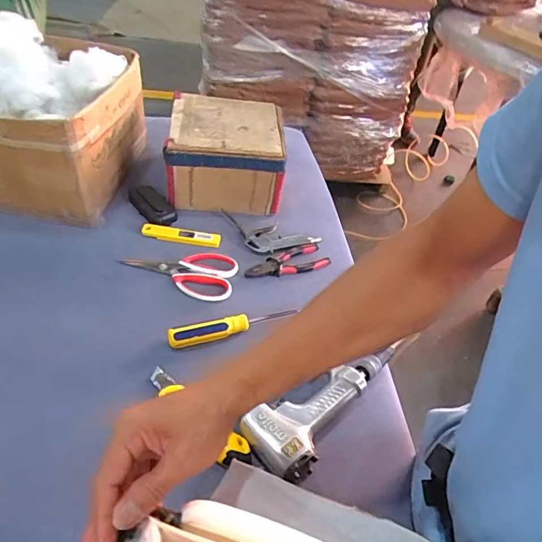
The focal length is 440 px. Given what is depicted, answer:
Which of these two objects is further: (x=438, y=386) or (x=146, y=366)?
(x=438, y=386)

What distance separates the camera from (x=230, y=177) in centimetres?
79.2

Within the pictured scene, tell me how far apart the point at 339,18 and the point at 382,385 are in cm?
143.9

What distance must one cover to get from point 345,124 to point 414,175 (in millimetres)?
787

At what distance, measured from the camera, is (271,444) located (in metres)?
0.494

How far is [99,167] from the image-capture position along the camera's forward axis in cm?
73.1

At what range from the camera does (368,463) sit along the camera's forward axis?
0.543m

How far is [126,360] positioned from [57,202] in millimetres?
316

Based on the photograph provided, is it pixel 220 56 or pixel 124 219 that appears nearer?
pixel 124 219

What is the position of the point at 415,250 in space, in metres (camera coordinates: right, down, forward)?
(0.124, -0.018, 0.374)

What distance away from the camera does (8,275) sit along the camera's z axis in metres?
0.679

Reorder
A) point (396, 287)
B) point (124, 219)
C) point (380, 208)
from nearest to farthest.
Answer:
1. point (396, 287)
2. point (124, 219)
3. point (380, 208)

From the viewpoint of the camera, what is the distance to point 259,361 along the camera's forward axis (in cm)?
35.7

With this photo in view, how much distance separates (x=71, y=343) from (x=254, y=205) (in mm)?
411

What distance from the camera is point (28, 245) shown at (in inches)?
27.85

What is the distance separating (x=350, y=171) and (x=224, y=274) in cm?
159.1

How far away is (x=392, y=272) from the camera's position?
37.4 cm

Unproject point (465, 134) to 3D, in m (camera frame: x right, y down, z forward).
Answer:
(1.133, -0.791, 2.540)

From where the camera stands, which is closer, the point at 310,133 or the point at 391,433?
the point at 391,433

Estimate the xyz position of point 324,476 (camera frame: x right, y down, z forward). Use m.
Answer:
(0.063, 0.244, 0.518)

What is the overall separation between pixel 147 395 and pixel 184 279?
20.3 centimetres

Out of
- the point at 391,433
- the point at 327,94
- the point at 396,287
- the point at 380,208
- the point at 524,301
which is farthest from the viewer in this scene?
the point at 380,208

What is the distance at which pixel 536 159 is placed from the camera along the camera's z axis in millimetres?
268
